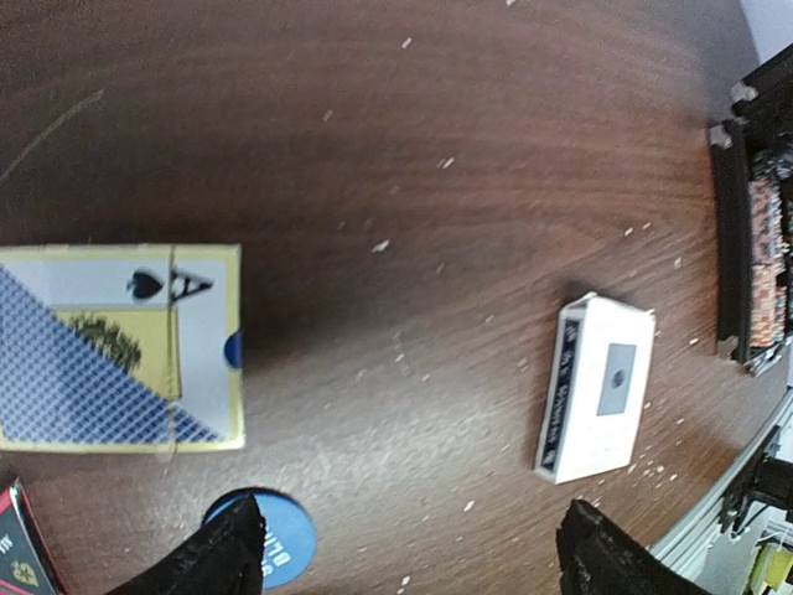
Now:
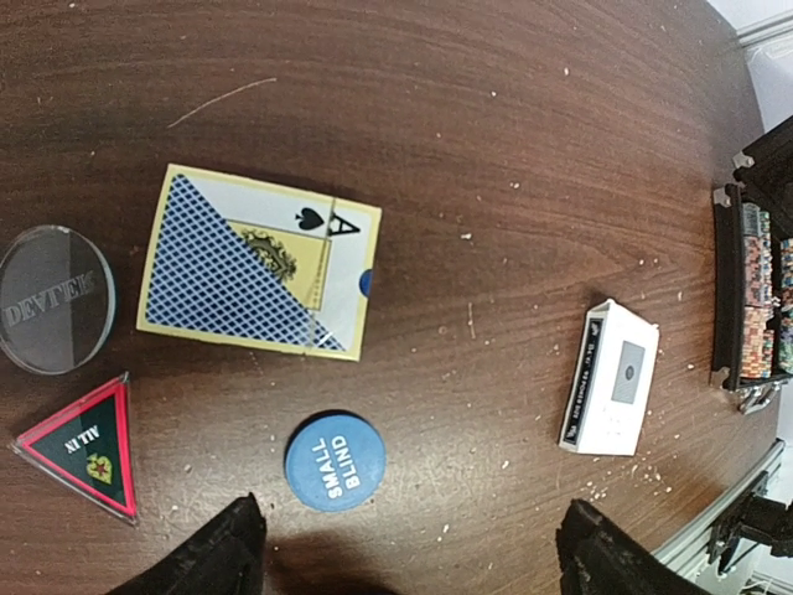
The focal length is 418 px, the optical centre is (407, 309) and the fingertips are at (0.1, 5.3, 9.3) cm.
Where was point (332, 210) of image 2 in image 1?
[172, 265]
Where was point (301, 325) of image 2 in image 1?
[163, 420]
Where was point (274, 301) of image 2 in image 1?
[125, 397]
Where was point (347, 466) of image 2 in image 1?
[271, 545]
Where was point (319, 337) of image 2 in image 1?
[188, 430]
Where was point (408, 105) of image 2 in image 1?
[280, 84]
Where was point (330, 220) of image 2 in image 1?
[170, 280]
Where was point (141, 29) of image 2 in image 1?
out of view
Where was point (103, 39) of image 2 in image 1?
out of view
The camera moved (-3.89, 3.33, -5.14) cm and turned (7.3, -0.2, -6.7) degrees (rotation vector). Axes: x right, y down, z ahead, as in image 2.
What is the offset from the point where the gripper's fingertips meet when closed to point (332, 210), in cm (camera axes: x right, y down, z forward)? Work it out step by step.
Match in image 1: (172, 265)
Lens distortion: too large to triangulate
Depth by eye ≈ 16.5 cm
Right of the camera ≈ -3.0 cm
Down from the camera ≈ -4.1 cm
Offset = (right, down, depth) - fingertips = (-3.0, -4.1, 16.5) - (0.1, 5.3, 9.3) = (-3.1, -9.4, 7.2) cm
Between the fingers? no
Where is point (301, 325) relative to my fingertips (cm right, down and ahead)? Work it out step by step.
Match in image 1: (163, 420)
Lens distortion: too large to triangulate
Depth by eye ≈ 16.0 cm
Right of the camera = (x - centre x) × depth / focal length = (301 - 407) × 16.0 / 418 = -4.1 cm
Down from the camera = (y - centre y) × depth / focal length = (325 - 309) × 16.0 / 418 = 0.6 cm
Offset = (right, down, depth) - fingertips = (-4.1, 0.6, 16.0) - (0.1, 5.3, 9.3) = (-4.2, -4.7, 6.7) cm
Between the fingers? no
